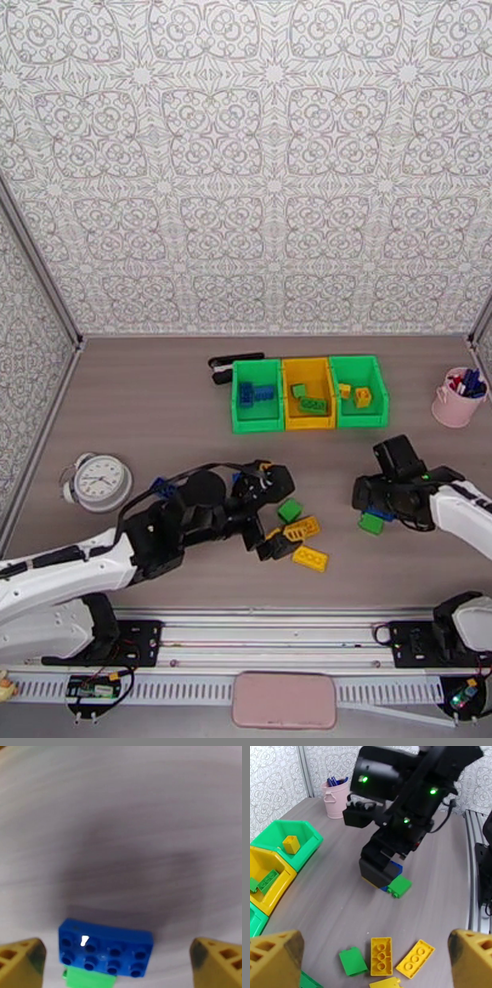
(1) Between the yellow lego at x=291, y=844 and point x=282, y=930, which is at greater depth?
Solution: yellow lego at x=291, y=844
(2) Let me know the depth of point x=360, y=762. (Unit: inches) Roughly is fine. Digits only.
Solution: 6
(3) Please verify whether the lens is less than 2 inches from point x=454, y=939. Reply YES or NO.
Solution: NO
